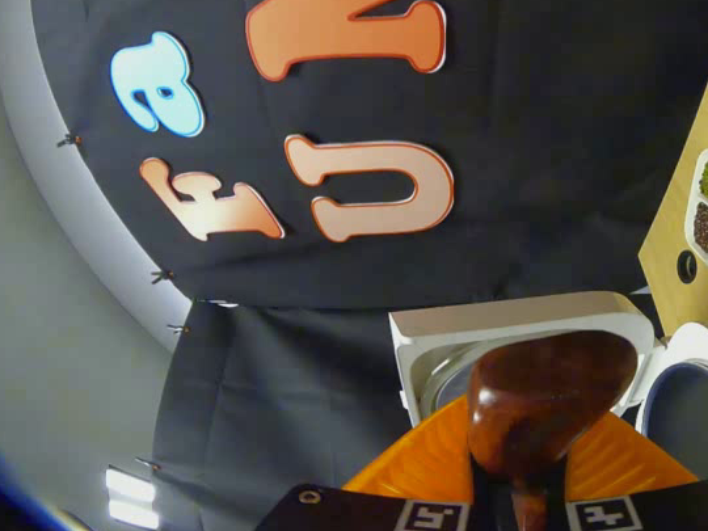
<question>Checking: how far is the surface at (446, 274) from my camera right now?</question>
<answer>roughly 38.9 inches</answer>
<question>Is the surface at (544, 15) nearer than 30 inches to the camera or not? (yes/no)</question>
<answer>yes</answer>
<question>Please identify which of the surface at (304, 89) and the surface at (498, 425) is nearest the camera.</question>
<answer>the surface at (498, 425)</answer>
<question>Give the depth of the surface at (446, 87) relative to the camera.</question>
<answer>roughly 22.3 inches</answer>
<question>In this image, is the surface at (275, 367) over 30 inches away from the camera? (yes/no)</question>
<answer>yes</answer>
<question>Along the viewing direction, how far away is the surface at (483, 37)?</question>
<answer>roughly 18.9 inches</answer>
